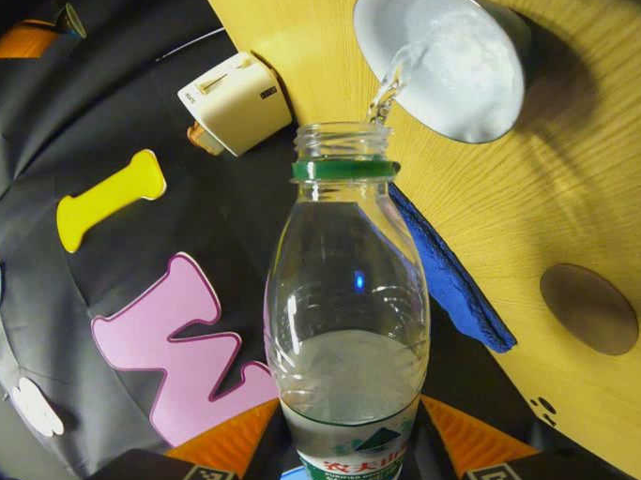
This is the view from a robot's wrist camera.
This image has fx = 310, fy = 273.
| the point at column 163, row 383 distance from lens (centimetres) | 43.1 |
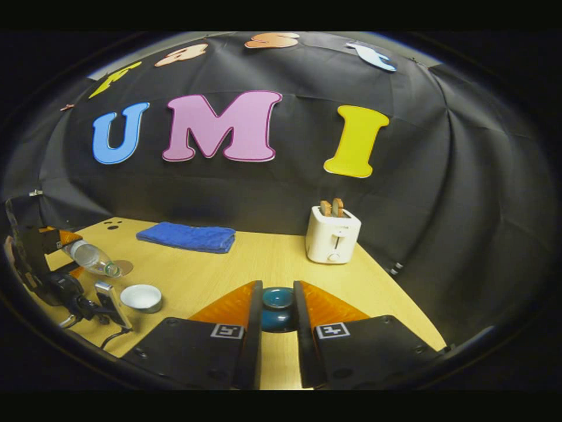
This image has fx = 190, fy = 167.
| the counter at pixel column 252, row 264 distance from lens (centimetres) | 50.3 |
